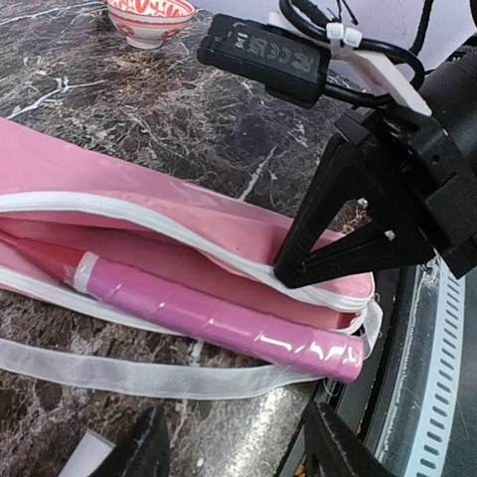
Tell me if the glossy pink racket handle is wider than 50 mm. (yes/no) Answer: No.
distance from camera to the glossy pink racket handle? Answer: 175 mm.
